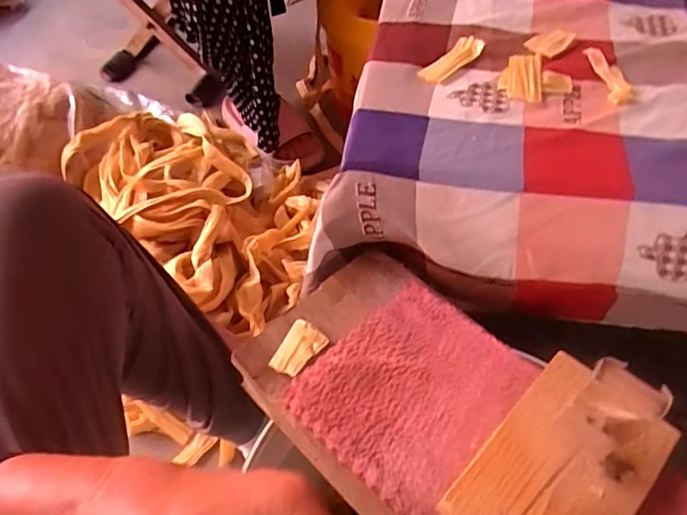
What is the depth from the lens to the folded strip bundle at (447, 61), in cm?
50.0
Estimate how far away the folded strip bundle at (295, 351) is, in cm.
42.3
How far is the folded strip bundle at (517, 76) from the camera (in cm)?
47.8
